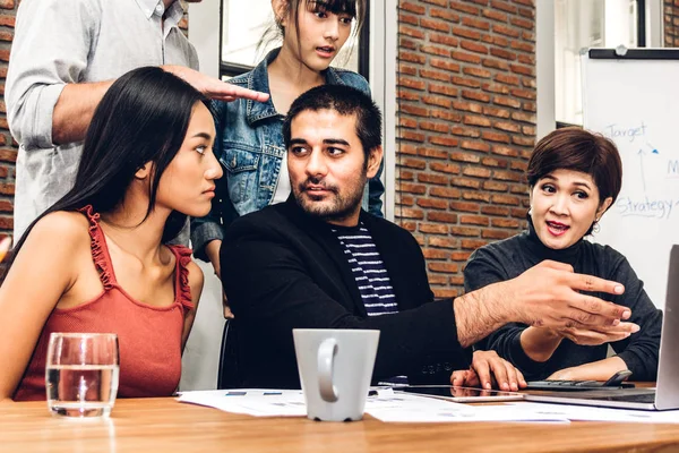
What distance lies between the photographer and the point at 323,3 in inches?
92.0

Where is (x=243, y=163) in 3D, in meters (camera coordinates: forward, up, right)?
(2.23, 0.16, -0.25)

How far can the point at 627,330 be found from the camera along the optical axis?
1259 millimetres

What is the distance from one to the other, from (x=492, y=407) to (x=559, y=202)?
1.42 m

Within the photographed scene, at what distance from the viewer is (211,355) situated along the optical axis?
155 inches

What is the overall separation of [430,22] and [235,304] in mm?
3597

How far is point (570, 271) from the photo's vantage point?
3.93ft

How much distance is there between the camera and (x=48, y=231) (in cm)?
148

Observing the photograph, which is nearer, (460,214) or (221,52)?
(221,52)

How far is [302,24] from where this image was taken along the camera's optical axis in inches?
92.5

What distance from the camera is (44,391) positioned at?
150cm

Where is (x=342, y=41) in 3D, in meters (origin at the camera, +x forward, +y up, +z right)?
(2.40, 0.52, 0.01)

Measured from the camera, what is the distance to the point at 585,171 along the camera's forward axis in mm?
2422

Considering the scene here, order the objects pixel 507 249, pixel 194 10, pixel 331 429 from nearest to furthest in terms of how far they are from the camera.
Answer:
pixel 331 429
pixel 507 249
pixel 194 10

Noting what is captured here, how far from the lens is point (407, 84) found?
482cm

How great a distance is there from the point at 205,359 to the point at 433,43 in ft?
7.43

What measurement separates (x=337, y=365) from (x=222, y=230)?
1.36 m

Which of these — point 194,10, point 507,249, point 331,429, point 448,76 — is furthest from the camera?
point 448,76

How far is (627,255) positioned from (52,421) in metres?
2.87

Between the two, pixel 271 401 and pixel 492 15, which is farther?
pixel 492 15

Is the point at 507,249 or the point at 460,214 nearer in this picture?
the point at 507,249

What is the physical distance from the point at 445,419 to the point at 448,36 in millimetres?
4306

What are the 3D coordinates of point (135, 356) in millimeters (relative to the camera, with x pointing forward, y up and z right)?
(1510, -229, -361)
